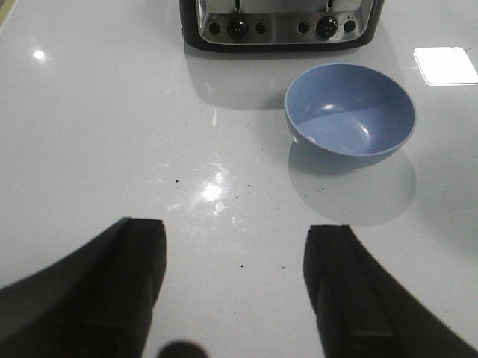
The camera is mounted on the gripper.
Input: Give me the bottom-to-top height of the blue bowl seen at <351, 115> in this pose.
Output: Its top is 5.7 cm up.
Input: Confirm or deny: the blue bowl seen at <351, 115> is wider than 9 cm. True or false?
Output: True
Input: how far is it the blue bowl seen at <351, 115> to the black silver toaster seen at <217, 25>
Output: I'd say 20.8 cm.
